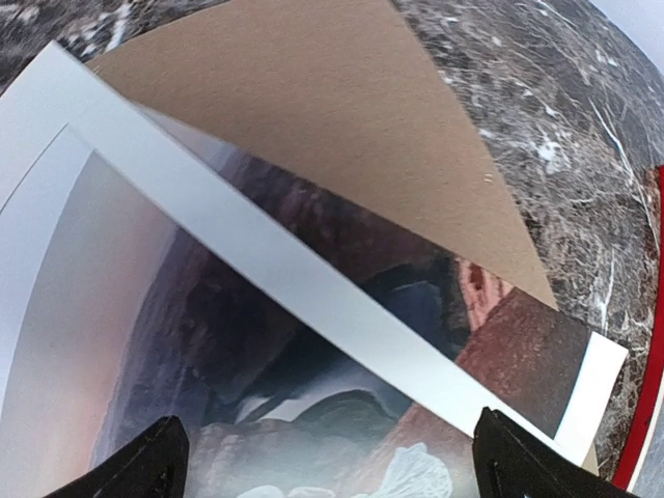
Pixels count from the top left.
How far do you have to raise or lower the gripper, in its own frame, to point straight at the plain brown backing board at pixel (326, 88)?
Up 0.093 m.

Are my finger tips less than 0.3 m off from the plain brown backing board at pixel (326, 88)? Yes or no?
Yes.

